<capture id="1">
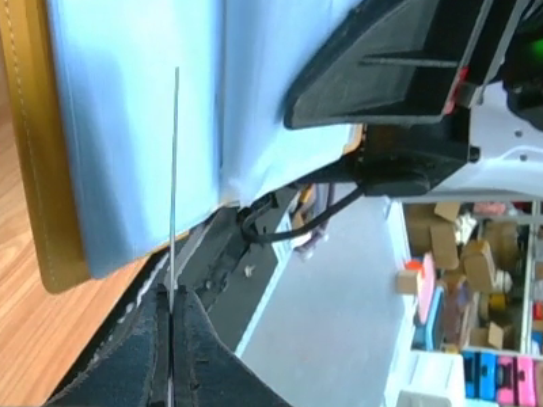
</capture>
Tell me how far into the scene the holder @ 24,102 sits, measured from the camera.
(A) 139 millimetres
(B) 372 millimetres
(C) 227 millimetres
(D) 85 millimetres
A

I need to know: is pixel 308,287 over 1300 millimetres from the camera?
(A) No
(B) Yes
A

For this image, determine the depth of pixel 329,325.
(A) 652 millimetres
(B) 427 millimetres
A

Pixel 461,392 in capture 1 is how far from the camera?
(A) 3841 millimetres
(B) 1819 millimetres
A

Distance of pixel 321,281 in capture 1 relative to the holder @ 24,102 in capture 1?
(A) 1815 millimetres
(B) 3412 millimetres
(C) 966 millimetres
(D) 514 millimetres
D

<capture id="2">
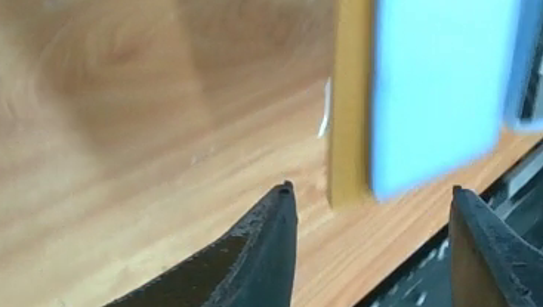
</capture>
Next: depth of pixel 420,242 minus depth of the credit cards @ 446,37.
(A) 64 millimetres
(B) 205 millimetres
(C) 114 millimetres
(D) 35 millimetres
B

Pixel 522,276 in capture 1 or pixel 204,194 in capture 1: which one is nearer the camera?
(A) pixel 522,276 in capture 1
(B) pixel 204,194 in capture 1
B

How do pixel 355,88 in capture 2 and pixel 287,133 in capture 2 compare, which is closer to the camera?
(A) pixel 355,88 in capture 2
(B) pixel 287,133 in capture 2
A

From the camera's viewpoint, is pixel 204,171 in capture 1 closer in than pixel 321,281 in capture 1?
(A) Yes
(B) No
A

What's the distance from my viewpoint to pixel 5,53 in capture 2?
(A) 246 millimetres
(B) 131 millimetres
A

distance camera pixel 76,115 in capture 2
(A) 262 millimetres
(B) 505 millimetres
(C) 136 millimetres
A

